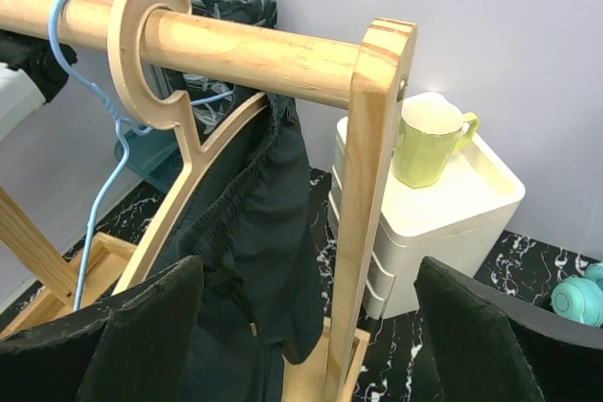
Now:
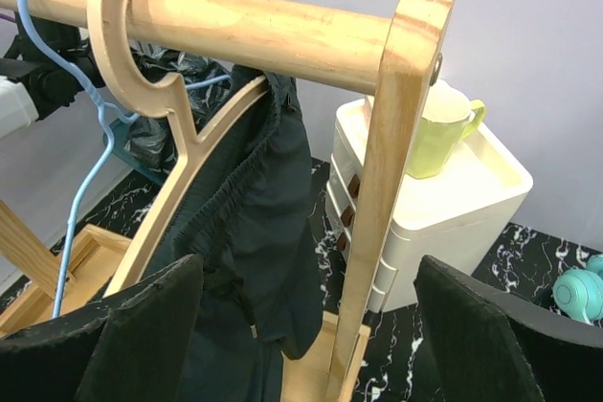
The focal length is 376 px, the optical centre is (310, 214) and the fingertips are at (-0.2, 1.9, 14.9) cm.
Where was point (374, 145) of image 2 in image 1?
[351, 152]
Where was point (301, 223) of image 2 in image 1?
[300, 229]
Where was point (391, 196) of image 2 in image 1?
[369, 198]
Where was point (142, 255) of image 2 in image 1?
[148, 256]
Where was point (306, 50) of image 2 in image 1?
[291, 72]
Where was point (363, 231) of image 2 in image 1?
[346, 230]
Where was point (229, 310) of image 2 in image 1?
[229, 308]
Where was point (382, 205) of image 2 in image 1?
[361, 206]
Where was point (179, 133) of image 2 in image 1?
[184, 144]
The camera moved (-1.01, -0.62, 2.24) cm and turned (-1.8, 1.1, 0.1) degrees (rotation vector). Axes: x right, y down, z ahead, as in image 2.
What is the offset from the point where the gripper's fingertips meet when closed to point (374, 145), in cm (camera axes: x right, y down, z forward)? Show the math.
Match in image 1: (351, 152)
Lens distortion: small
Corrected for the turn = (351, 152) rotated by (1.8, -1.1, -0.1) degrees = (344, 140)
Disparity in x = 344 - 374 = -30 px
Pixels from centre = 344 - 310 = 34 px
Depth = (focal length · move right - pixels from centre · move ahead) / disparity = (376 · (-1.01) - 34 · 2.24) / (-30) = (-379.76 - 76.16) / (-30) = -455.92 / (-30) = 15.2 cm
Right of the camera = (x - centre x) · depth / focal length = (374 - 310) · 15.2 / 376 = 2.6 cm
Down from the camera = (y - centre y) · depth / focal length = (145 - 214) · 15.2 / 376 = -2.8 cm
From the fingertips = (right, down, depth) - fingertips = (2.6, -2.8, 15.2) - (-0.2, 1.9, 14.9) = (2.8, -4.7, 0.3) cm
Between the fingers? no
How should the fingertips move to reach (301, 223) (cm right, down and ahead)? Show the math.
Match in image 1: (300, 229)
Lens distortion: small
Corrected for the turn = (300, 229) rotated by (1.8, -1.1, -0.1) degrees = (293, 217)
Disparity in x = 293 - 301 = -8 px, too small to triangulate
Estimated depth ≈ 41.6 cm
Right of the camera = (x - centre x) · depth / focal length = (301 - 310) · 41.6 / 376 = -1.0 cm
Down from the camera = (y - centre y) · depth / focal length = (223 - 214) · 41.6 / 376 = 1.0 cm
From the fingertips = (right, down, depth) - fingertips = (-1.0, 1.0, 41.6) - (-0.2, 1.9, 14.9) = (-0.8, -0.9, 26.7) cm
Between the fingers? no
